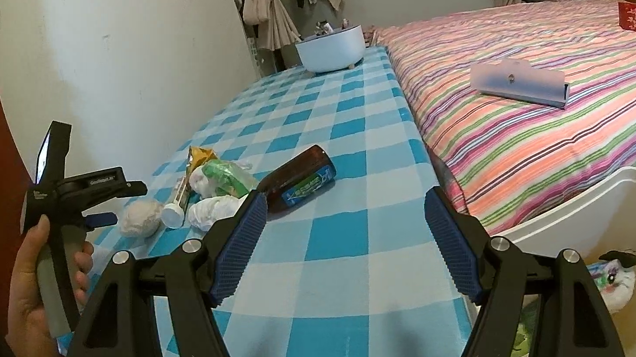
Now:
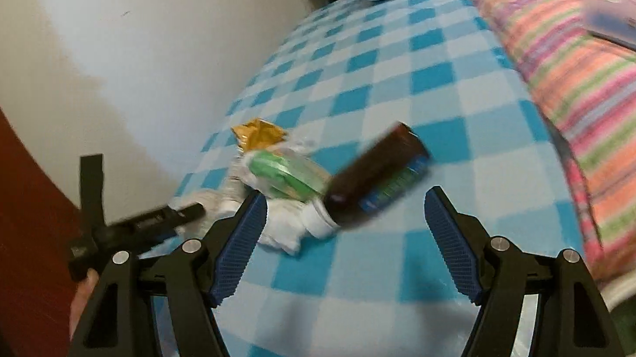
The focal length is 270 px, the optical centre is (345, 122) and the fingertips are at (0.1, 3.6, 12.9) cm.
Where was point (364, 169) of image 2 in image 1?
[286, 173]
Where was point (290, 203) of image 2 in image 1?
[231, 195]
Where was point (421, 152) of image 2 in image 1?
[329, 164]
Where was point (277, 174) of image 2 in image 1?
[224, 175]
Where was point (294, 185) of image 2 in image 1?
[235, 185]
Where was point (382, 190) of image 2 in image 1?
[298, 188]
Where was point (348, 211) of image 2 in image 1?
[272, 203]
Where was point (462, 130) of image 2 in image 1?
[363, 158]
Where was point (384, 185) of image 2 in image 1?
[299, 184]
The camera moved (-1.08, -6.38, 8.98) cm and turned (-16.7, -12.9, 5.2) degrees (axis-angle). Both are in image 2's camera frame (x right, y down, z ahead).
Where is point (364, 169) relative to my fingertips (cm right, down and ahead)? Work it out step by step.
In image 1: (286, 173)
Lens distortion: small
Without the rotation = (286, 173) rotated by (16.7, 12.9, -5.2) degrees = (350, 95)
Parallax in y = 95 - 169 = -74 px
Pixels from centre = 95 - 122 = -27 px
Depth = (focal length * move down - pixels from centre * move ahead) / parallax = (270 * (-6.38) - (-27) * 8.98) / (-74) = (-1722.6 - (-242.46)) / (-74) = -1480.14 / (-74) = 20.0 cm
Right of the camera = (x - centre x) * depth / focal length = (364 - 345) * 20.0 / 270 = 1.4 cm
Down from the camera = (y - centre y) * depth / focal length = (169 - 122) * 20.0 / 270 = 3.5 cm
From the fingertips = (right, down, depth) - fingertips = (1.4, 3.5, 20.0) - (0.1, 3.6, 12.9) = (1.3, -0.1, 7.1) cm
Would closing now pinch that exact spot? no
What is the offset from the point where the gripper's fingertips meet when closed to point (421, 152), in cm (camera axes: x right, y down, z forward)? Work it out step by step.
In image 1: (329, 164)
Lens distortion: small
Without the rotation = (329, 164) rotated by (16.7, 12.9, -5.2) degrees = (391, 83)
Parallax in y = 83 - 152 = -69 px
Pixels from centre = 83 - 122 = -39 px
Depth = (focal length * move down - pixels from centre * move ahead) / parallax = (270 * (-6.38) - (-39) * 8.98) / (-69) = (-1722.6 - (-350.22)) / (-69) = -1372.38 / (-69) = 19.9 cm
Right of the camera ~ 5.8 cm
Down from the camera ~ 2.3 cm
From the fingertips = (right, down, depth) - fingertips = (5.8, 2.3, 19.9) - (0.1, 3.6, 12.9) = (5.7, -1.3, 7.0) cm
Would closing now pinch that exact spot? no
